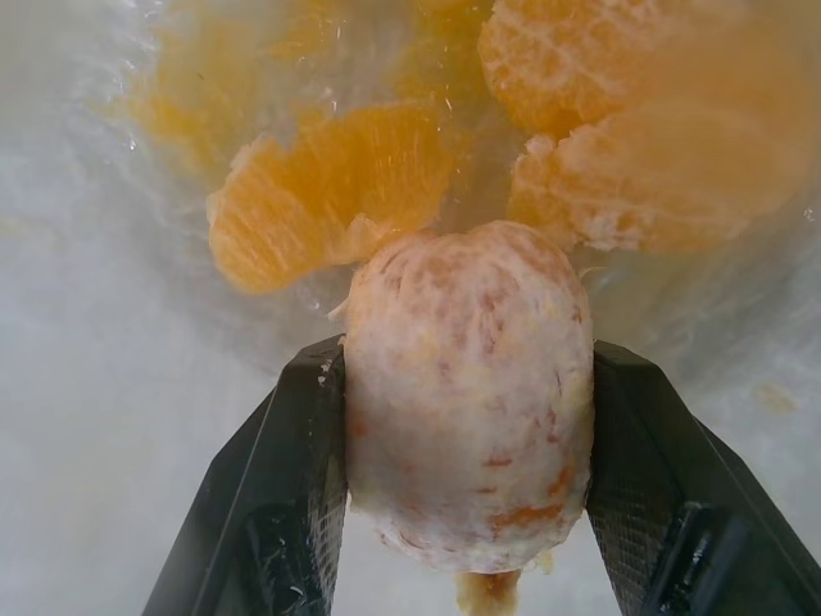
**Question:** Tell me if the segments at column 338, row 193 is wider than 3.3 centimeters.
**Answer:** No.

**Question:** need width of the segment at column 470, row 392
(in centimetres) Reply in plain English.
**Answer:** It measures about 3.7 centimeters.

**Question:** Give an estimate of the overall length of the segments at column 338, row 193. (in centimetres) Reply in plain English.
**Answer:** It measures roughly 4.2 centimeters.

**Question:** I'm curious how long the segment at column 470, row 392 is. (in centimetres) Reply in plain English.
**Answer:** Around 5.2 centimeters long.

